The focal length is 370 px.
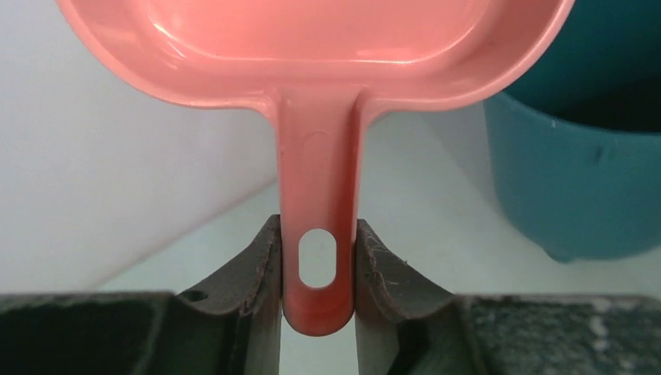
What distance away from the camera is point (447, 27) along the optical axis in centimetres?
12.4

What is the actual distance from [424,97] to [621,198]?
0.951ft

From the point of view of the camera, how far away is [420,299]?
0.252ft

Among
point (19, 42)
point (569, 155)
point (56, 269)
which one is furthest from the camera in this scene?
point (56, 269)

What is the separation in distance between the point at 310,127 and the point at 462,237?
45.3cm

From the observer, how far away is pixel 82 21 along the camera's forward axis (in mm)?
94

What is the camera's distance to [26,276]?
641 millimetres

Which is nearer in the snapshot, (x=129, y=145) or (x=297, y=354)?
(x=297, y=354)

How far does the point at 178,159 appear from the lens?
591 mm

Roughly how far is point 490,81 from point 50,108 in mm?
548

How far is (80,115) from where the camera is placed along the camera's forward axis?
0.487 metres

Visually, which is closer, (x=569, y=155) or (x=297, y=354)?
(x=569, y=155)

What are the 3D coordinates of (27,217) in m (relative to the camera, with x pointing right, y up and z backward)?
(-0.467, -0.046, -0.562)

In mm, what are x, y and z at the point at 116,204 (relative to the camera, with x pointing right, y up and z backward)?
(-353, -28, -607)

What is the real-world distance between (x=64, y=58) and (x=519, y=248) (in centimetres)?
61.2

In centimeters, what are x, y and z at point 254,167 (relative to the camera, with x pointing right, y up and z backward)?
(-13.5, 3.6, -66.1)

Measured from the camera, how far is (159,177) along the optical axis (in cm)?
60.0

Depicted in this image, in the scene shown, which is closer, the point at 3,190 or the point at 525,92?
the point at 525,92

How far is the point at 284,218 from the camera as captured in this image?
0.122m

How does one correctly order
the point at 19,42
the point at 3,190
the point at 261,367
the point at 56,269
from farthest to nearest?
the point at 56,269, the point at 3,190, the point at 19,42, the point at 261,367

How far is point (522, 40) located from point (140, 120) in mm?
531

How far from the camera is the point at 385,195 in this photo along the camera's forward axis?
0.595 m

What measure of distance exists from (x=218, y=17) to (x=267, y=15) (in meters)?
0.016
